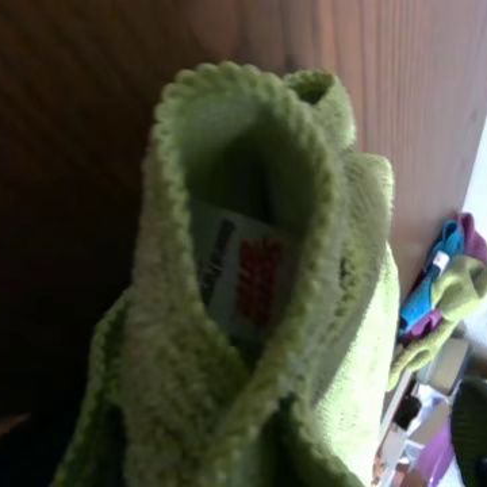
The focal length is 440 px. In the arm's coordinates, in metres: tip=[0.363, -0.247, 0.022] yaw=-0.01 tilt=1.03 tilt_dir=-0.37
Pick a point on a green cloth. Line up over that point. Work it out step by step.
Green cloth: pixel (267, 424)
Spot straight below the gripper: (155, 330)
Offset right in the image ~ -0.017 m (measured in the arm's xy plane; from this camera angle, the point appears right of the landing spot)
Offset up in the image ~ 0.034 m (measured in the arm's xy plane; from this camera angle, the point appears below the landing spot)
Image right, in the arm's axes = (cos(yaw), sin(yaw)) = (cos(-0.01), sin(-0.01)) = (1.000, -0.010)
Image up, in the arm's axes = (-sin(yaw), cos(yaw)) = (0.010, 1.000)
Move = offset right * image right + offset up * image up = -0.017 * (1.000, -0.010) + 0.034 * (0.010, 1.000) = (-0.017, 0.034) m
New position = tip + move = (0.363, -0.247) + (-0.017, 0.034) = (0.346, -0.213) m
Length of the move = sqrt((-0.017)**2 + 0.034**2) = 0.038 m
Already lined up (within 0.02 m)? 0.038 >= 0.02, so no
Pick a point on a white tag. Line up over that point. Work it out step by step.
White tag: pixel (244, 249)
Spot straight below the gripper: (155, 330)
Offset right in the image ~ 0.003 m
Offset up in the image ~ 0.041 m
Image right, in the arm's axes = (cos(yaw), sin(yaw)) = (cos(-0.01), sin(-0.01)) = (1.000, -0.010)
Image up, in the arm's axes = (-sin(yaw), cos(yaw)) = (0.010, 1.000)
Move = offset right * image right + offset up * image up = 0.003 * (1.000, -0.010) + 0.041 * (0.010, 1.000) = (0.003, 0.041) m
New position = tip + move = (0.363, -0.247) + (0.003, 0.041) = (0.366, -0.206) m
Length of the move = sqrt(0.003**2 + 0.041**2) = 0.041 m
Already lined up (within 0.02 m)? 0.041 >= 0.02, so no
